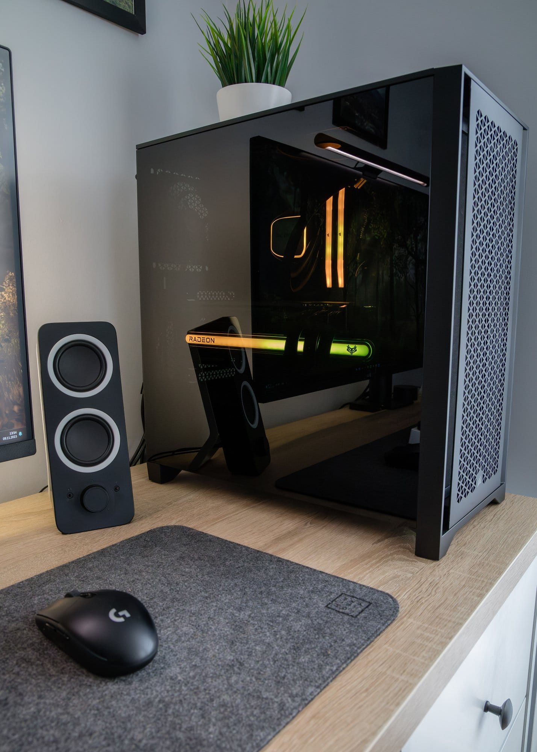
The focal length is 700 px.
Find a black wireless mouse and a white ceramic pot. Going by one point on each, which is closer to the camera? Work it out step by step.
Black wireless mouse: at (102, 631), depth ≈ 53.5 cm
White ceramic pot: at (250, 98), depth ≈ 88.4 cm
Compare the depths: 53.5 < 88.4
Closer: black wireless mouse
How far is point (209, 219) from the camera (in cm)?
83.9
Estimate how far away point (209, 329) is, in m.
0.850
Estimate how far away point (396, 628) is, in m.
0.593
